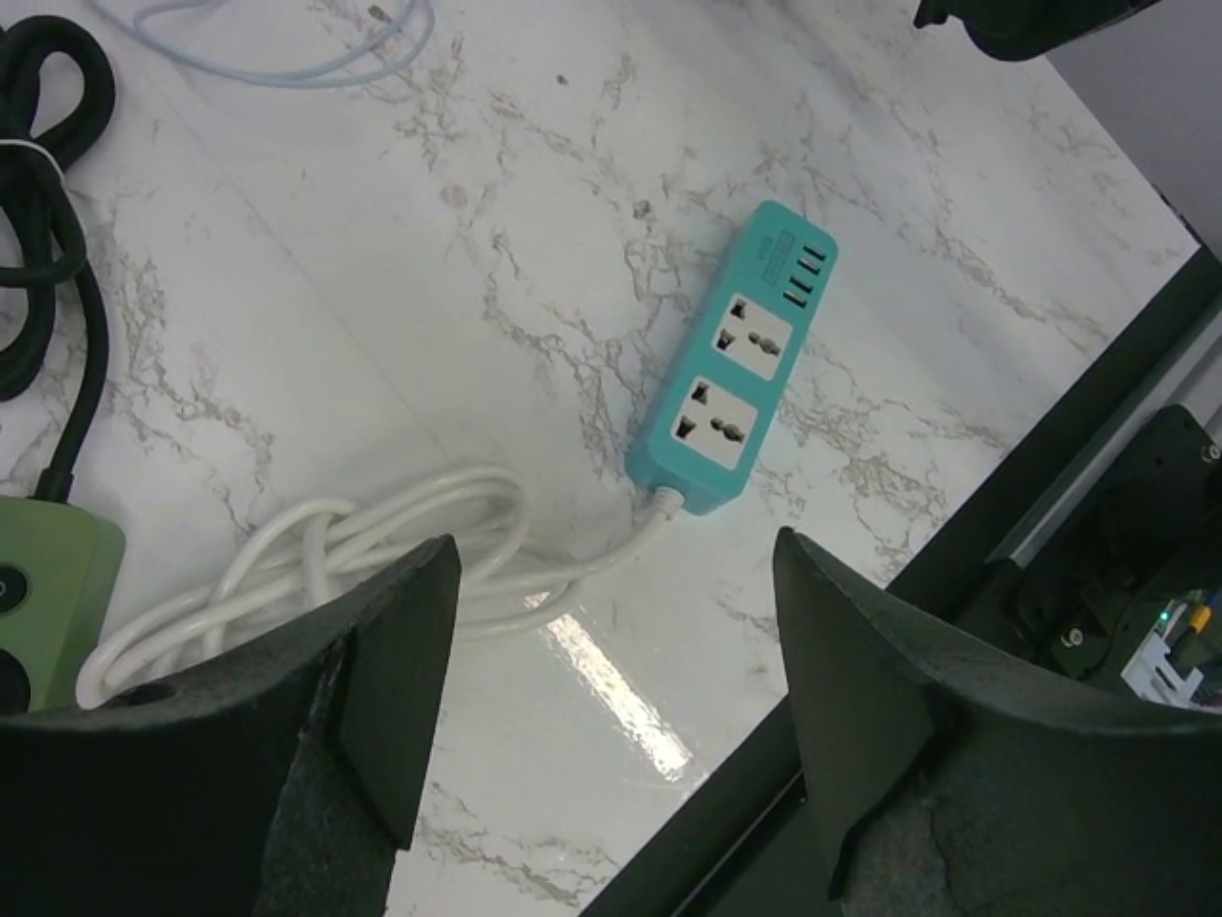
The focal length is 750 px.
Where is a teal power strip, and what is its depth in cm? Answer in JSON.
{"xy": [736, 363], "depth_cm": 34.5}
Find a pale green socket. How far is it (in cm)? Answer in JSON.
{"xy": [42, 585], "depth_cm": 24.4}
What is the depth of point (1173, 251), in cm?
51.2
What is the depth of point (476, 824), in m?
0.290
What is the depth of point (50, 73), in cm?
31.6
